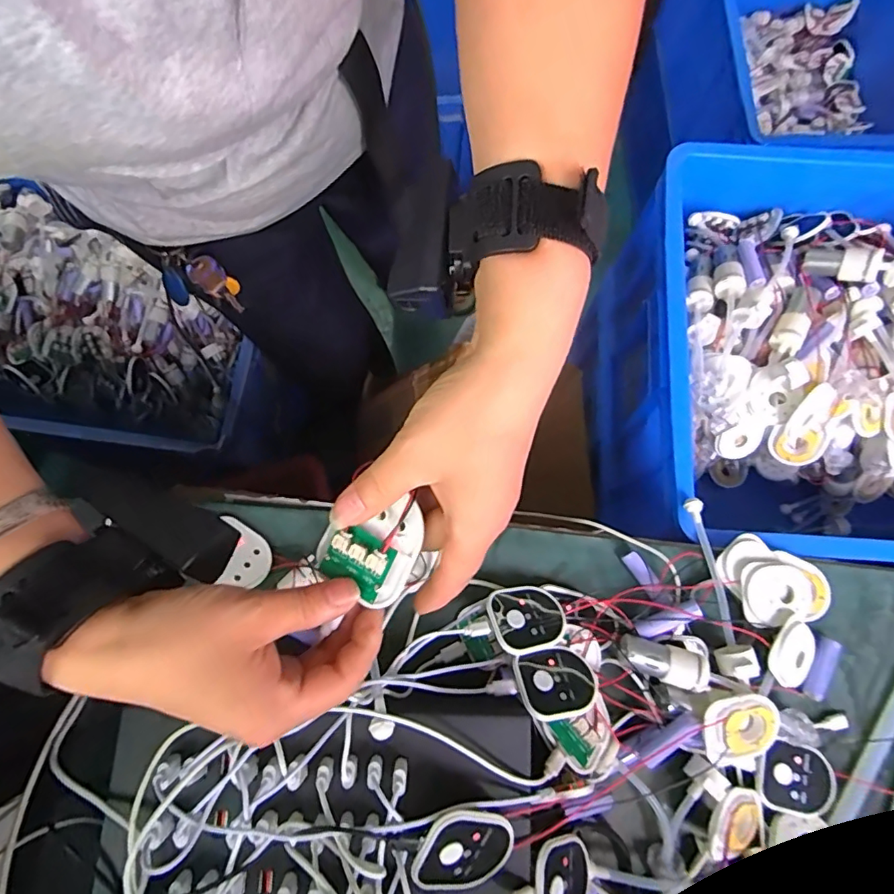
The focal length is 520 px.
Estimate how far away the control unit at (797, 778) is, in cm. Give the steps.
Edge pixels: (758, 783), (837, 783)
Actual size ~ 5.9 cm
Size in the image = 837 - 758 = 79 px
Distance from the camera = focal length * actual size / size in the image = 520 * 5.9 / 79 = 38.8 cm
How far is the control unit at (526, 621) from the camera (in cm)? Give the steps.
Edge pixels: (488, 620), (566, 620)
Actual size ~ 5.8 cm
Size in the image = 566 - 488 = 78 px
Distance from the camera = focal length * actual size / size in the image = 520 * 5.8 / 78 = 38.7 cm
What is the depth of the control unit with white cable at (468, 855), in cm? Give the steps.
Edge pixels: (417, 849), (512, 849)
Actual size ~ 5.4 cm
Size in the image = 512 - 417 = 95 px
Distance from the camera = focal length * actual size / size in the image = 520 * 5.4 / 95 = 29.6 cm
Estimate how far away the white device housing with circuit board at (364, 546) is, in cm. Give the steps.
Edge pixels: (411, 494), (365, 607)
Actual size ~ 6.0 cm
Size in the image = sqrt((411 - 365)**2 + (607 - 494)**2) = 122 px
Distance from the camera = focal length * actual size / size in the image = 520 * 6.0 / 122 = 25.6 cm
